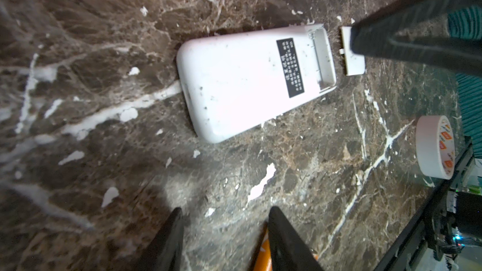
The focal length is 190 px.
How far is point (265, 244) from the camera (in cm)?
12.9
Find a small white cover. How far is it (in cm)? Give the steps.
Position in the image: (355, 65)
Opposite edges: (346, 26), (357, 74)
Apparent size = √((357 − 346)² + (74 − 26)²) = 49 px
True size ≈ 5.0 cm
Depth = focal length × true size / apparent size = 190 × 5.0 / 49 = 19.4 cm
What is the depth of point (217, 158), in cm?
12.0
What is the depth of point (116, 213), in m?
0.091
